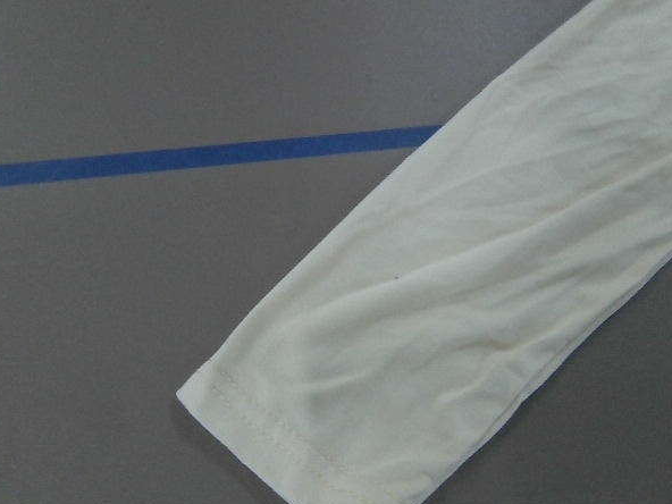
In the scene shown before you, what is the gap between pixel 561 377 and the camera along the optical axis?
0.221 m

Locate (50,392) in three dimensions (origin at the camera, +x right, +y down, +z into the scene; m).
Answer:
(-0.108, 0.053, 0.198)

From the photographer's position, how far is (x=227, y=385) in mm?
203

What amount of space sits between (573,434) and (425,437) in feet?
0.205

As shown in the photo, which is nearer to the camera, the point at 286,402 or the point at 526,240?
the point at 286,402

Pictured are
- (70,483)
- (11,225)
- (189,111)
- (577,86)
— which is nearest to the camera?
(70,483)

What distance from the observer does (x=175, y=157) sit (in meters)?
0.228

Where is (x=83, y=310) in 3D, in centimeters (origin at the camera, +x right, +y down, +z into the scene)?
(-10.0, 2.3, 20.7)

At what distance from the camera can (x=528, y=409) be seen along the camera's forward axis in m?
0.216

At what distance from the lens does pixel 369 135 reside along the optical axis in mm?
242

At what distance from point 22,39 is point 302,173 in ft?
0.460

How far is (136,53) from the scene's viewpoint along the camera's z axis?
24.0 cm

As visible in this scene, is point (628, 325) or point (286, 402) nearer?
point (286, 402)

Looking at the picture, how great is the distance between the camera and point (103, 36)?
0.240m

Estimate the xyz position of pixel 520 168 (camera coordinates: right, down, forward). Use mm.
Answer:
(84, -38, 243)

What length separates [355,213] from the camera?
228 mm

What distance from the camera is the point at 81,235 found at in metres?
0.215

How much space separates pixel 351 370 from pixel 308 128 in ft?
0.356

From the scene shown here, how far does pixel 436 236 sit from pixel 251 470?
4.75 inches

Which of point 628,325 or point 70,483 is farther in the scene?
point 628,325

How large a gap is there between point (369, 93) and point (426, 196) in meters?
0.057

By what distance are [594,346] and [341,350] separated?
0.358 ft

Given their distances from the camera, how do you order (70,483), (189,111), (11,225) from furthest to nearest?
(189,111) > (11,225) > (70,483)
